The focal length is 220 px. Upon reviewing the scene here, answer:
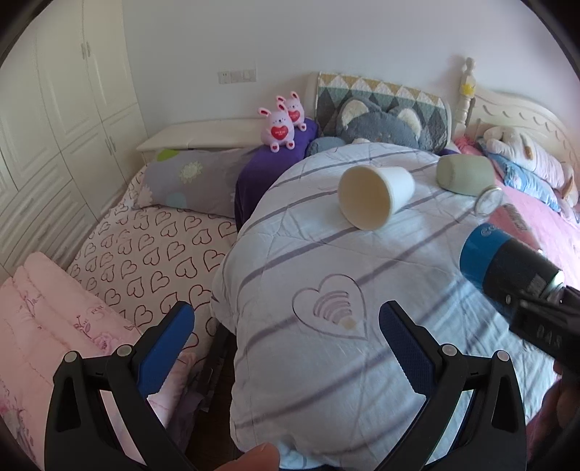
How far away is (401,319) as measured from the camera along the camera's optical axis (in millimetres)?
87

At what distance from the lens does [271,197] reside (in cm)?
30.1

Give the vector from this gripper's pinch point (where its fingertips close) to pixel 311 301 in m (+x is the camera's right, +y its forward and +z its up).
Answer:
(0.024, 0.059, -0.021)

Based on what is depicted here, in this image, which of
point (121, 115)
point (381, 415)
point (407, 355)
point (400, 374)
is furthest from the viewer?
point (121, 115)

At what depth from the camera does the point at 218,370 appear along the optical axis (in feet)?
2.202

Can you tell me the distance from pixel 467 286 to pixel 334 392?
7.44 inches

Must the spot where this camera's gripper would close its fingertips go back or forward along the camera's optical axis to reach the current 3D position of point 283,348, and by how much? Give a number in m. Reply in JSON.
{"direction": "forward", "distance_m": 0.036}

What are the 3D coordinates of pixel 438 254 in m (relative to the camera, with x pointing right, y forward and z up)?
(0.181, 0.219, -0.019)

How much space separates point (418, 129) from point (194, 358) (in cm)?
121.0

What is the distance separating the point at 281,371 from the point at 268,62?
4.524 ft

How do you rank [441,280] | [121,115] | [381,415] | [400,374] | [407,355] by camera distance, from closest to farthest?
[407,355] → [381,415] → [400,374] → [441,280] → [121,115]

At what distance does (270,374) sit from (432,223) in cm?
26.8

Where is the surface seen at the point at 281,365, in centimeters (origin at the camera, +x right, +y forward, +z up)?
(-0.2, 15.8, -10.1)

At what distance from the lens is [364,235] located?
24.3 cm

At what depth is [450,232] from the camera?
0.244 meters

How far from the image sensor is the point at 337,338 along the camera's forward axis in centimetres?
16.6

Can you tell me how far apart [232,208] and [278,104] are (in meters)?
0.446

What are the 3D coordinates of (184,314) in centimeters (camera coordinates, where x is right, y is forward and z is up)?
(-4.8, 9.6, -3.7)

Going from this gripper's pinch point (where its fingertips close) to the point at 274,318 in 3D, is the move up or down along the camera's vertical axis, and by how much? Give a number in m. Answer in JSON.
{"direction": "down", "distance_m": 0.034}

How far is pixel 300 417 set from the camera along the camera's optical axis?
0.133 meters

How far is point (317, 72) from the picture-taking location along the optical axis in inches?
35.88

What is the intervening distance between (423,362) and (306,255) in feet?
0.548

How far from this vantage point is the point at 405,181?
0.236 m

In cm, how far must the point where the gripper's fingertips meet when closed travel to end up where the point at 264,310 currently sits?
6.8

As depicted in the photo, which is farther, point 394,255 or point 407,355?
point 394,255

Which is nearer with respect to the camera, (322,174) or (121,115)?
(322,174)

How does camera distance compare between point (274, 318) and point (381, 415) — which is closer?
point (381, 415)
